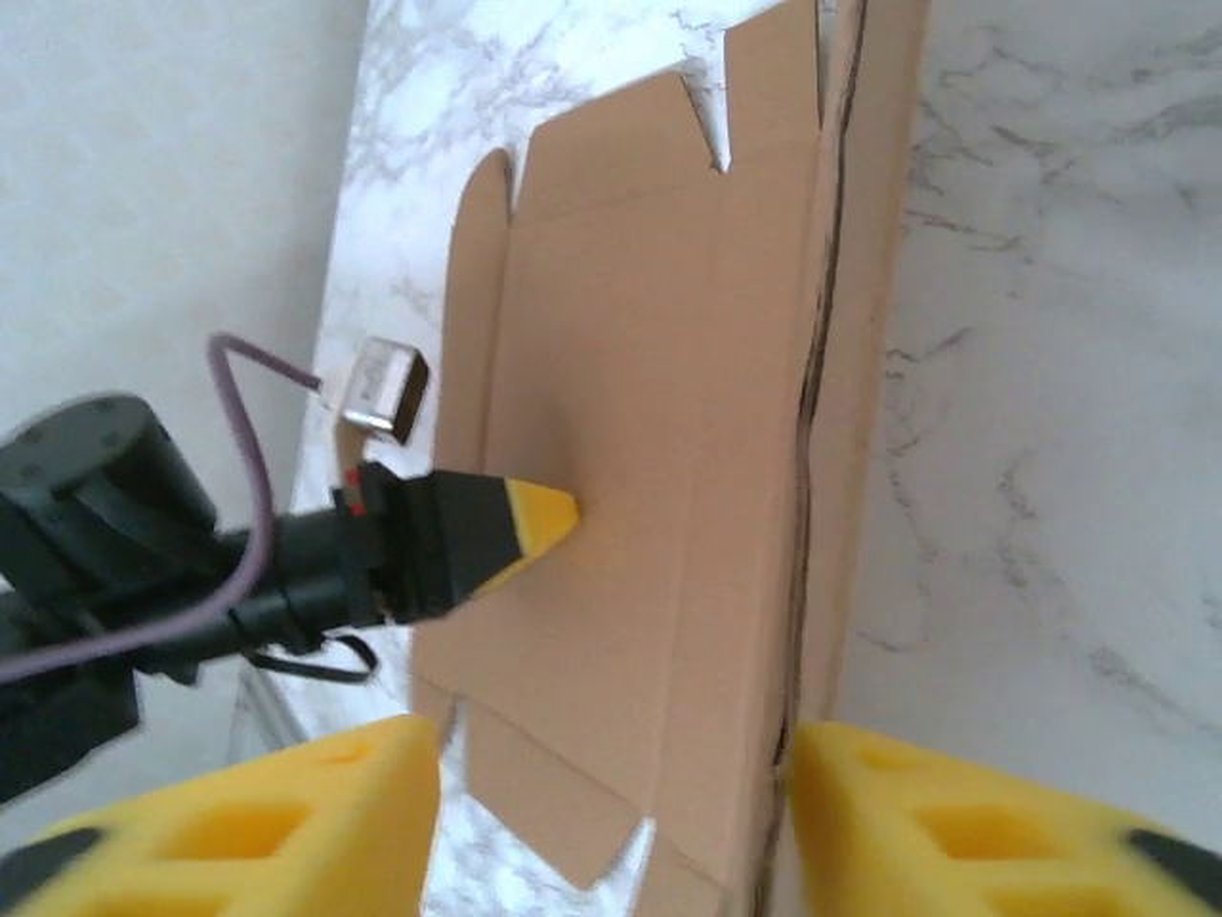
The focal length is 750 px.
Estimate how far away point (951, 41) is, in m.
0.23
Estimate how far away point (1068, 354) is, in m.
0.20
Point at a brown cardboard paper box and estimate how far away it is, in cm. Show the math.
Position in the image: (652, 323)
Endpoints: (594, 880), (691, 107)
Span in the image = sqrt((691 - 594)^2 + (880 - 107)^2) = 779 px
True span ≈ 34.5 cm
Distance = focal length * true span / span in the image = 750 * 34.5 / 779 = 33.2 cm
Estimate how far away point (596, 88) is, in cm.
37.3
